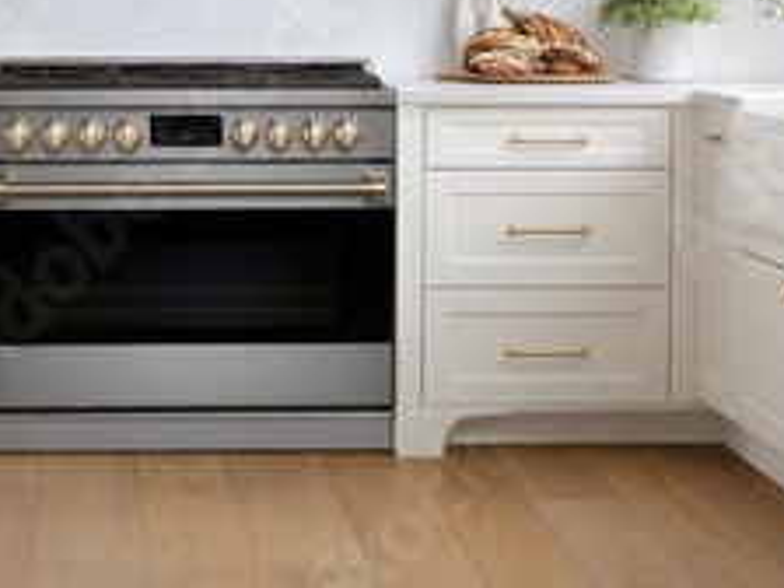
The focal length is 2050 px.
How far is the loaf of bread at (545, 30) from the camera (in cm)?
514.5
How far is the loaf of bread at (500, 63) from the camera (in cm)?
494.9
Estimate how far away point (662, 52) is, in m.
5.12
